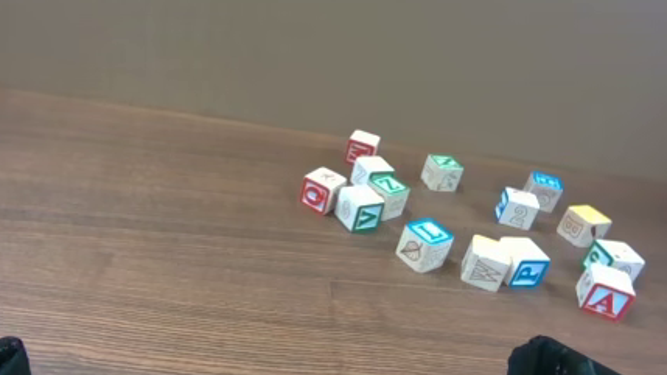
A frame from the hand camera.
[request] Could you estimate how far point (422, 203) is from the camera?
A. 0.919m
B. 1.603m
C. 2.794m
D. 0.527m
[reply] D.
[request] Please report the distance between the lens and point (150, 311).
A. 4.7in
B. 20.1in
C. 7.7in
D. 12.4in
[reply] D.
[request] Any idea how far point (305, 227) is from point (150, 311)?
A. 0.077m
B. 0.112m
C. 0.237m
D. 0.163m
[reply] D.
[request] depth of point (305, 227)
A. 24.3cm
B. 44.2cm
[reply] B.
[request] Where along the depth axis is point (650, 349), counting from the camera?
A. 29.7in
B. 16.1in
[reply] B.
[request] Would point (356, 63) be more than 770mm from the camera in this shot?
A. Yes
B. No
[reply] B.
